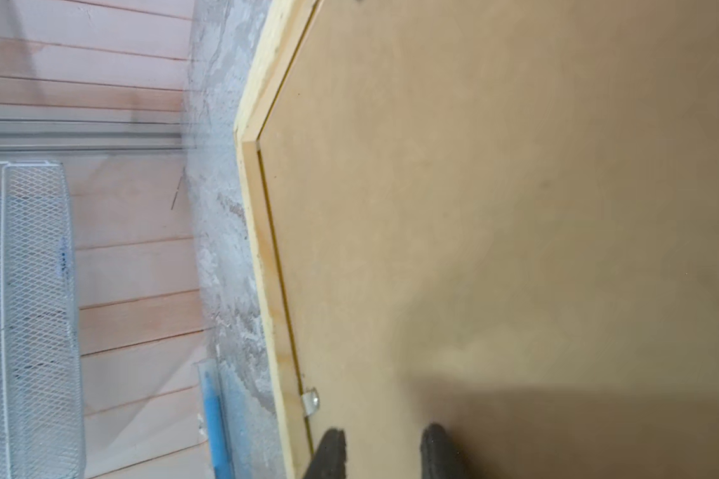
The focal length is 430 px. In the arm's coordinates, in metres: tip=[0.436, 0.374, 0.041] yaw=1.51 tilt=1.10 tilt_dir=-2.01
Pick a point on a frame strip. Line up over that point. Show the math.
Frame strip: at (262, 242)
Spot straight below the gripper: (426, 432)
Offset right in the image: about -0.115 m
Offset up in the image: about 0.022 m
Image right, in the arm's axes = (cos(yaw), sin(yaw)) = (cos(1.51), sin(1.51)) = (0.061, 0.998)
Image up, in the arm's axes = (-sin(yaw), cos(yaw)) = (-0.998, 0.061)
Move = offset right * image right + offset up * image up = -0.115 * (0.061, 0.998) + 0.022 * (-0.998, 0.061) = (-0.029, -0.113) m
New position = tip + move = (0.436, 0.374) + (-0.029, -0.113) = (0.407, 0.261) m
Length of the move = sqrt((-0.029)^2 + (-0.113)^2) = 0.117 m
Lined up already (within 0.02 m)? 0.117 >= 0.02, so no
